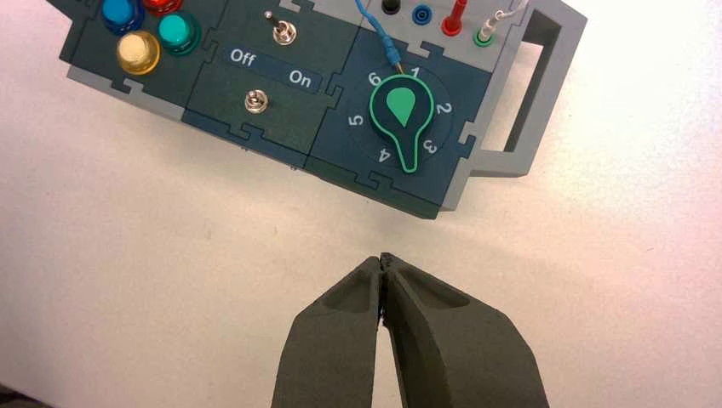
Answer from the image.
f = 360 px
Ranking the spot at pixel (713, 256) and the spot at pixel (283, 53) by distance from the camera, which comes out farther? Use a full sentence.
Of the spot at pixel (713, 256) and the spot at pixel (283, 53), the one sitting further away is the spot at pixel (713, 256).
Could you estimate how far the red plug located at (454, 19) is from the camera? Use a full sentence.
From where the picture was taken, the red plug located at (454, 19) is about 238 mm away.
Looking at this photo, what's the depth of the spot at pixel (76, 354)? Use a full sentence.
Along the camera's viewing axis, the spot at pixel (76, 354) is 357 mm out.
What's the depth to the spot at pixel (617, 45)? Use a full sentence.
In this image, the depth of the spot at pixel (617, 45) is roughly 326 mm.
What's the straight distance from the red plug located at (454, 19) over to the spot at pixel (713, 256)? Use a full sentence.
The actual distance between the red plug located at (454, 19) and the spot at pixel (713, 256) is close to 309 mm.
